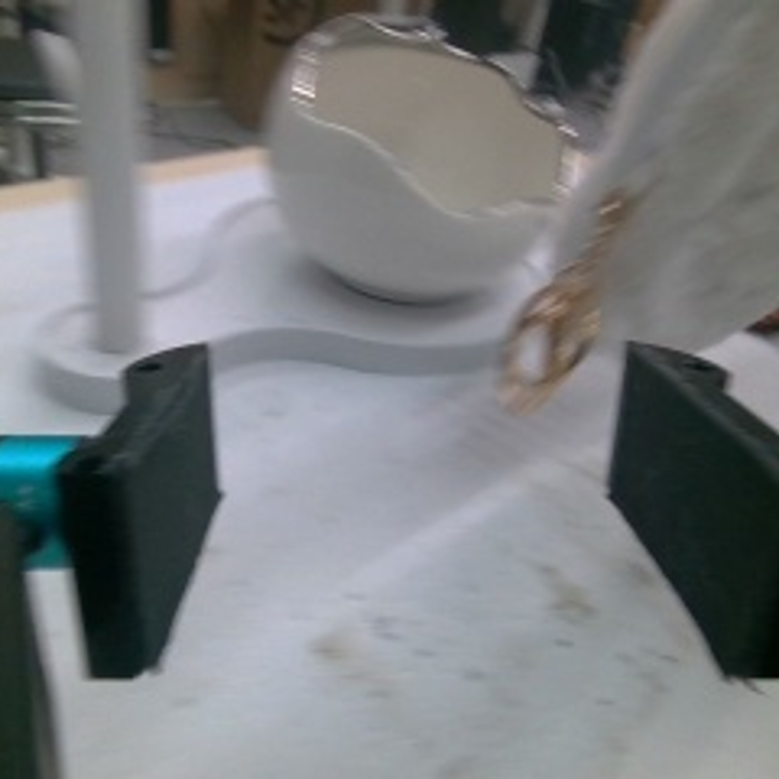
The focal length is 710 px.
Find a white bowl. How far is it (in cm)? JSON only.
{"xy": [462, 189], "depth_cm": 34.6}
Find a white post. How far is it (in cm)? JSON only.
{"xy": [118, 267], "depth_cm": 24.5}
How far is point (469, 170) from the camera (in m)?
0.343
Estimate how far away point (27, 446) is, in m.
0.086
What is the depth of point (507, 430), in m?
0.281
